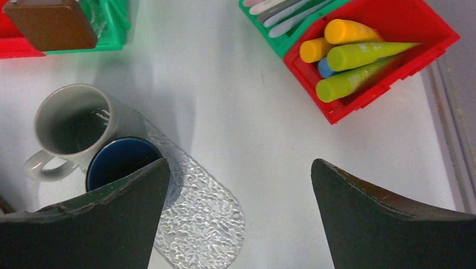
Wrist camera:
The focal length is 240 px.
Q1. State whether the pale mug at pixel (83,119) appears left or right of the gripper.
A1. left

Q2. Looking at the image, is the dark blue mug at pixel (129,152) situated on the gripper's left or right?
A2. left

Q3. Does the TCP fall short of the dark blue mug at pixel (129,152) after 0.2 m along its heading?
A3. no

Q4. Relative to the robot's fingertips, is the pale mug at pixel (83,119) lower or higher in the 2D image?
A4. higher

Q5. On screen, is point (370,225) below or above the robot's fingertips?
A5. below

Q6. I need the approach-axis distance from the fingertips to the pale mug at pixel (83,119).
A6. approximately 0.156 m

